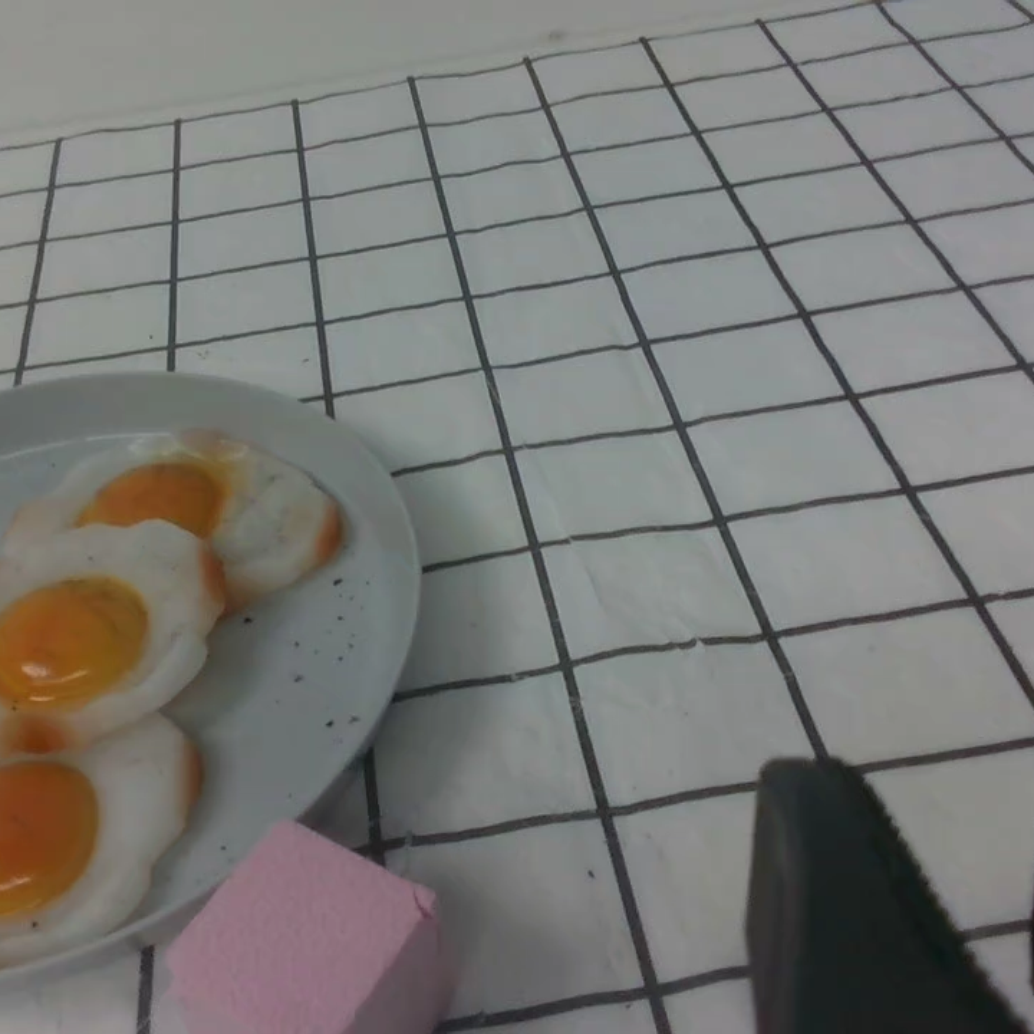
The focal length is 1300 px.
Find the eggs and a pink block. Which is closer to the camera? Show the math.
Eggs: pixel (55, 638), depth ≈ 29.9 cm
Pink block: pixel (302, 939), depth ≈ 22.0 cm
Comparison: 22.0 < 29.9
Closer: pink block
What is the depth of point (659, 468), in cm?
34.5
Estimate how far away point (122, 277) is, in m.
0.447
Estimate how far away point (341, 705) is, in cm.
29.5
